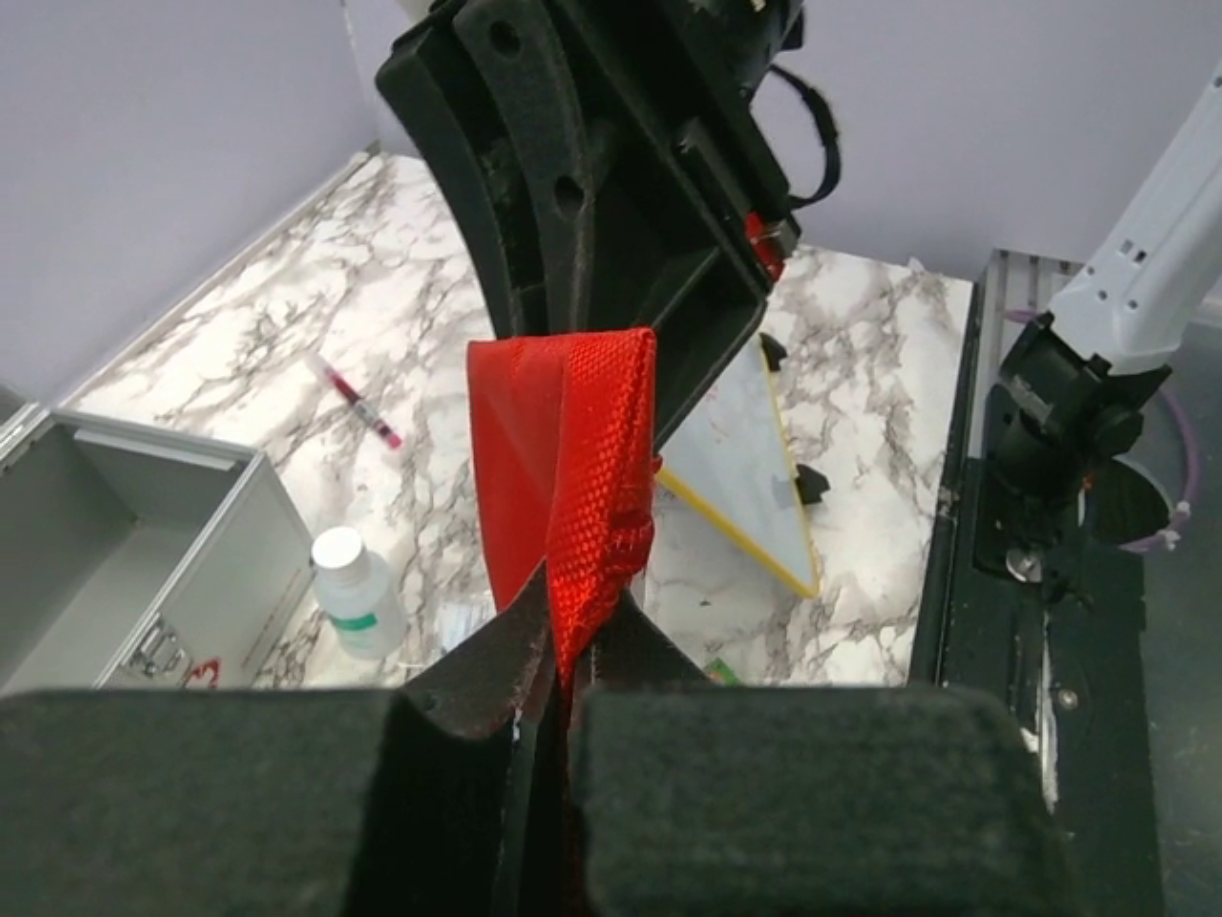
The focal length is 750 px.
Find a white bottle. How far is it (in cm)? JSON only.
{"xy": [354, 583], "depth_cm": 43.5}
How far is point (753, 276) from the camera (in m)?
0.196
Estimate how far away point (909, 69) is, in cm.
68.6
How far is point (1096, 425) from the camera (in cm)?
47.5
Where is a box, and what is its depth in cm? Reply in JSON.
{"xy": [155, 545], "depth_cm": 54.2}
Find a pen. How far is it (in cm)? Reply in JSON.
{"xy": [329, 373], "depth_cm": 66.3}
